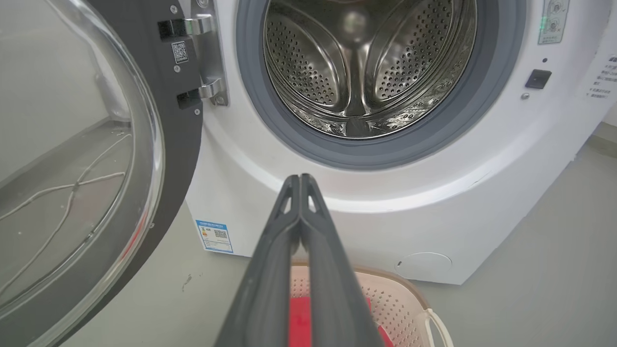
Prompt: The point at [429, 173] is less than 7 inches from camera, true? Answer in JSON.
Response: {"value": false}

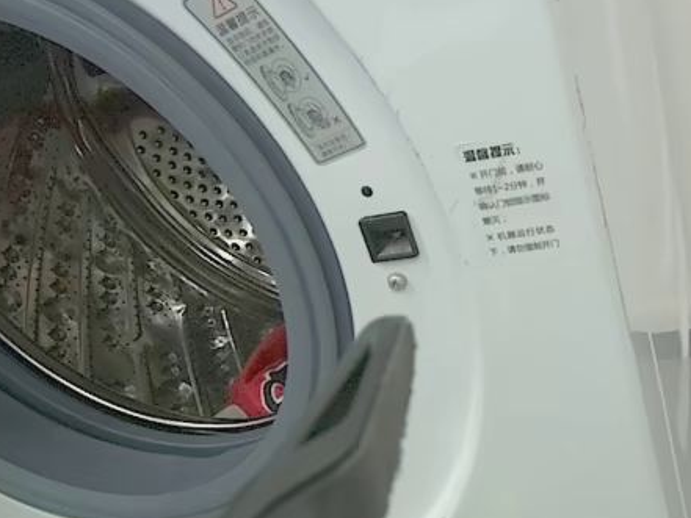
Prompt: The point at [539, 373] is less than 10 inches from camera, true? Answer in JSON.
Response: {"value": false}

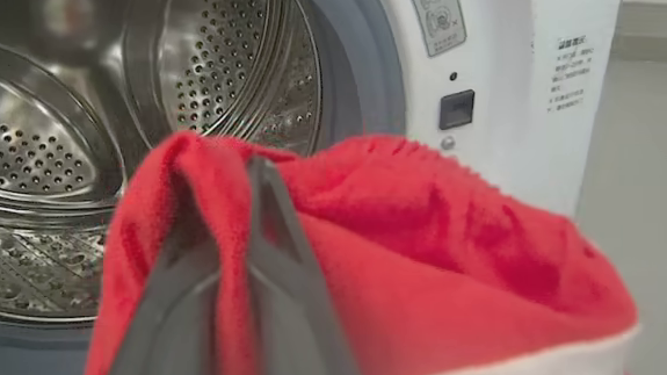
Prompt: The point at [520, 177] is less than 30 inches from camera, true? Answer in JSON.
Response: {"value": true}

